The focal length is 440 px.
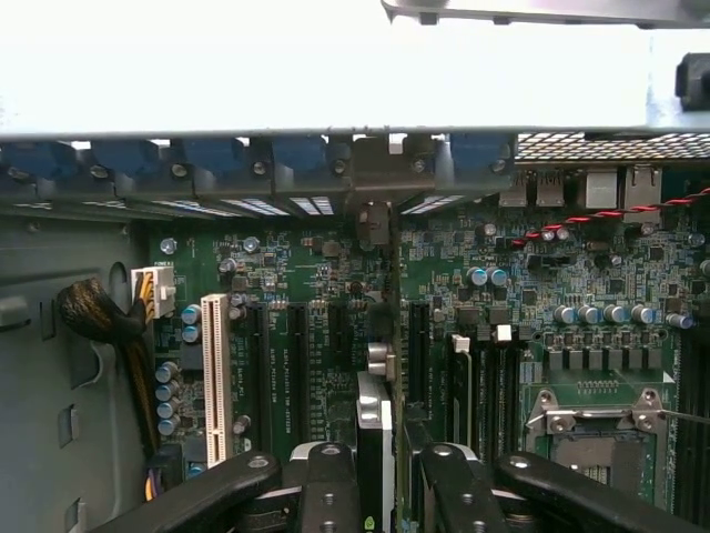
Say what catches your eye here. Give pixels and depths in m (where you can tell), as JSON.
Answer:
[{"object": "gpu", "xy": [383, 334]}, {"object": "green motherboard", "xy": [312, 278], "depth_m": 0.223}]

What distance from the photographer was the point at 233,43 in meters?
0.069

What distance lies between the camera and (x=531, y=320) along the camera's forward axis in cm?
22.6

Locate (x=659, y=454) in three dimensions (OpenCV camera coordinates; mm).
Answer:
(164, 98, 232)

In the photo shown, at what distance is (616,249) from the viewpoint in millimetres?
225

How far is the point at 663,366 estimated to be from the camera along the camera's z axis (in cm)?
22.9

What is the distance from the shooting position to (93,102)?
0.070m

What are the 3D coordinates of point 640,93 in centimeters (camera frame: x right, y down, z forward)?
(4.8, -3.0, 7.2)

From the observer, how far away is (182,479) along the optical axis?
0.223m

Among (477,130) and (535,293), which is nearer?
(477,130)

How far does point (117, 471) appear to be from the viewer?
201 millimetres

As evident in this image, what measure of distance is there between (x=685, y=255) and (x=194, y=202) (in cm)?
24.1

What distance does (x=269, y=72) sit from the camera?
0.070 m

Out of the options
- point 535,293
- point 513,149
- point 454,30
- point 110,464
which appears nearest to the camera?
point 454,30

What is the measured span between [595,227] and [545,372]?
80 millimetres

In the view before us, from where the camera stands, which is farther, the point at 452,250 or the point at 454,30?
the point at 452,250

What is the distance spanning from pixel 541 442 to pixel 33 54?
25.4cm

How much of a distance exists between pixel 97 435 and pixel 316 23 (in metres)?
0.192
